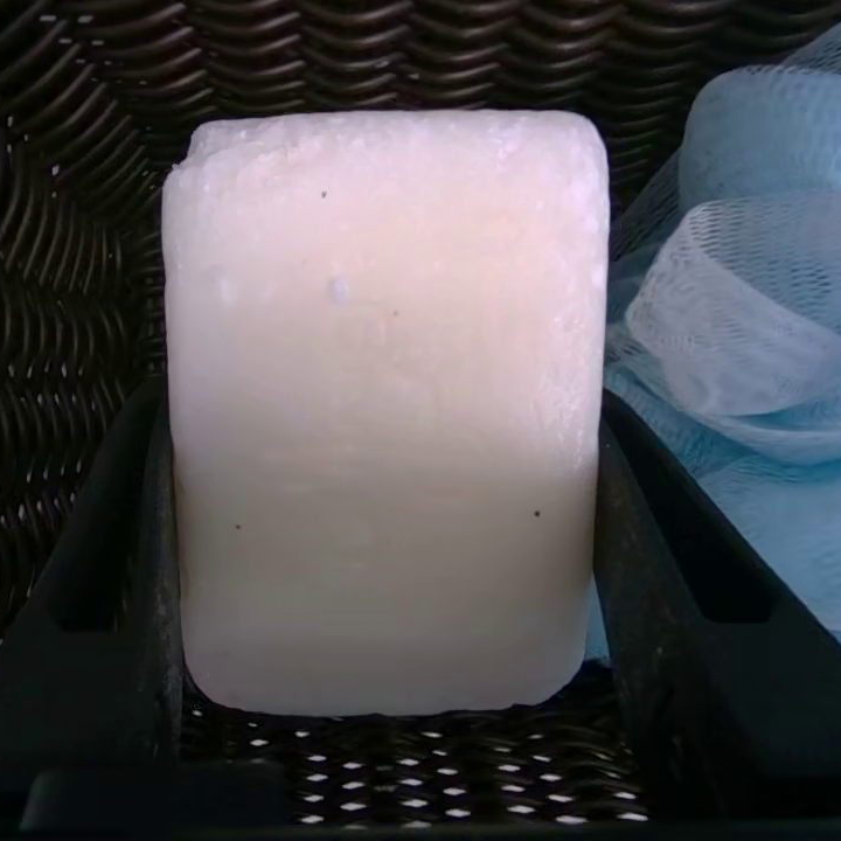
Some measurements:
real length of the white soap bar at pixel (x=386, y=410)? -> 3.5 inches
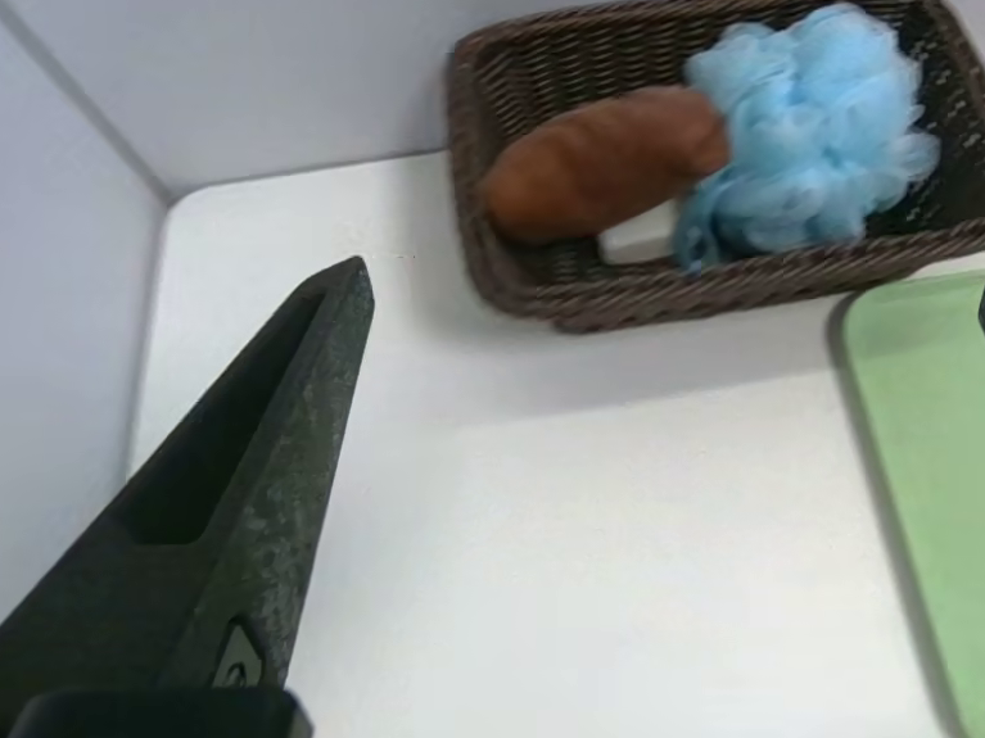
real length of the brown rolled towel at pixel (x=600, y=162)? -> 5.2 inches
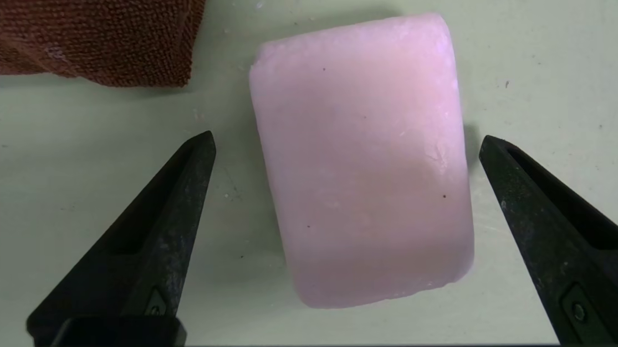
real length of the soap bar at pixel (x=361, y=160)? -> 3.3 inches
